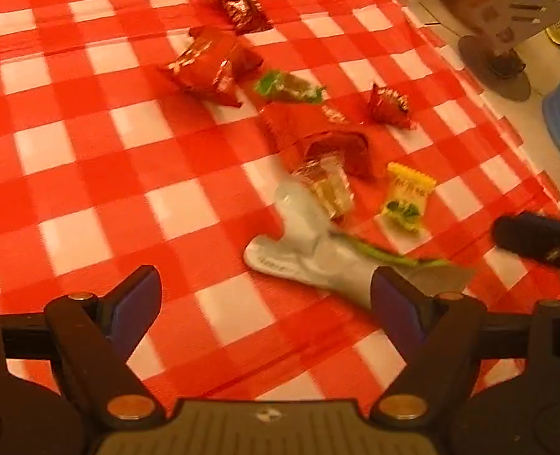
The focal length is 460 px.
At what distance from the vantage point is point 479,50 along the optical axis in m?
0.40

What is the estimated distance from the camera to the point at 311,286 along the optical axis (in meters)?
0.22

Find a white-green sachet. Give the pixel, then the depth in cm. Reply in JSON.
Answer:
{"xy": [317, 257], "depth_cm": 22.1}

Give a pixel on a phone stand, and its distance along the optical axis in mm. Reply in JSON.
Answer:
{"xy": [498, 48], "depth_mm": 342}

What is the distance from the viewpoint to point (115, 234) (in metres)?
0.21

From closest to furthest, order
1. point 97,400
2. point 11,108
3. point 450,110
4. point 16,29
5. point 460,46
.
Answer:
point 97,400, point 11,108, point 16,29, point 450,110, point 460,46

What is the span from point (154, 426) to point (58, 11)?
29.3 centimetres

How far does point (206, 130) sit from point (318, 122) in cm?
6.2

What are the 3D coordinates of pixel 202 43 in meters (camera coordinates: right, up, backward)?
(-0.044, 0.104, -0.247)

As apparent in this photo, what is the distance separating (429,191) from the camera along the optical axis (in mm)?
269

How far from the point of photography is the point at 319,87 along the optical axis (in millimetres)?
276

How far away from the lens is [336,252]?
221 millimetres

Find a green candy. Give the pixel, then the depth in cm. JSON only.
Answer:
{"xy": [286, 87], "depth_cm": 27.1}

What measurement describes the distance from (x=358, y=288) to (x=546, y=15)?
0.992 ft

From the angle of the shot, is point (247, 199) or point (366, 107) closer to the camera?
point (247, 199)

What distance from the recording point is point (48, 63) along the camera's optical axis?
23.8 cm

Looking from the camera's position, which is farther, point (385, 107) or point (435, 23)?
point (435, 23)

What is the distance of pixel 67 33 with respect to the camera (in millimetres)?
253

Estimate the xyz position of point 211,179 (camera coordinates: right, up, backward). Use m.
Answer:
(-0.036, 0.025, -0.238)

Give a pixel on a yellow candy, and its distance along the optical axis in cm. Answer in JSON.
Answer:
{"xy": [406, 197], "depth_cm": 25.9}

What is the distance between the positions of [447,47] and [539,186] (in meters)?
0.15
